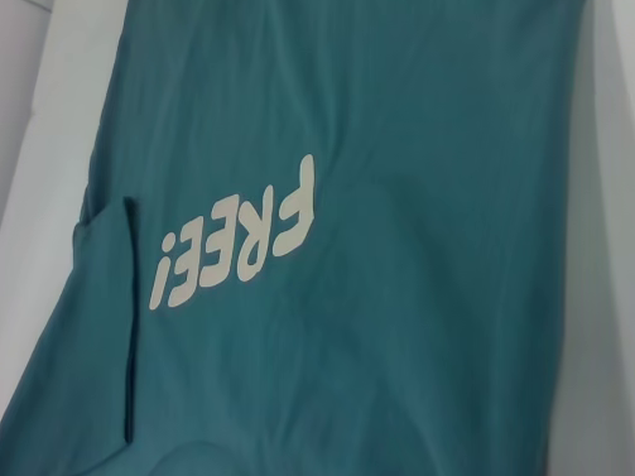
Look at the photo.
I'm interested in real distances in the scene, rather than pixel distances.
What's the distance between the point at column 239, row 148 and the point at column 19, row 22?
~0.798 meters
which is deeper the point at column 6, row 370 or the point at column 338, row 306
The point at column 6, row 370
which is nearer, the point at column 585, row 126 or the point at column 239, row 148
The point at column 585, row 126
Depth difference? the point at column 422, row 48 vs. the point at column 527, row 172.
~0.063 meters
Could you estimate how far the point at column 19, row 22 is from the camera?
~1.106 meters
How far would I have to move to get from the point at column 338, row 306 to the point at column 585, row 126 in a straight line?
~0.122 meters
